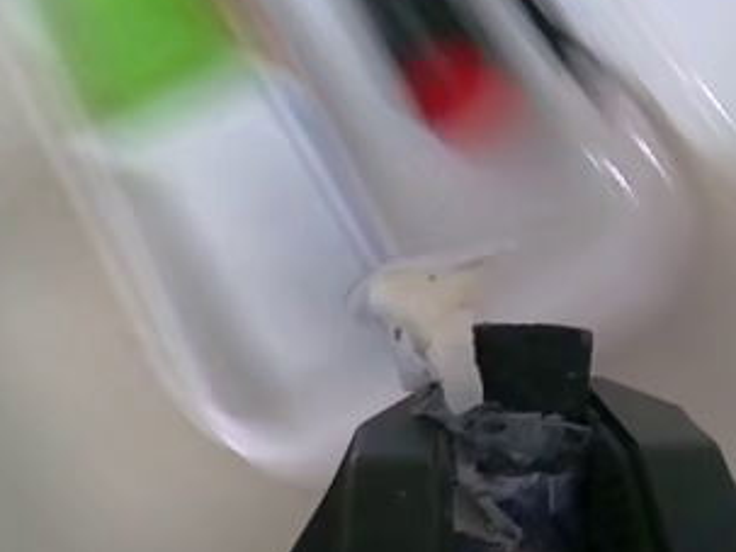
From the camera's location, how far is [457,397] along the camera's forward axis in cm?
8.9

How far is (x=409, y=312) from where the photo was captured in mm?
107

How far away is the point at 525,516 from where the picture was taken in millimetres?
80

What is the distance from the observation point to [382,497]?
0.071 metres

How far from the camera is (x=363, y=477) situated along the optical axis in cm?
7.4

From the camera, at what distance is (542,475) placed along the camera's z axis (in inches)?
3.21

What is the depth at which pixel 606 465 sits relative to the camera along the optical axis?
0.076 m

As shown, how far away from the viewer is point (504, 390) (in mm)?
86
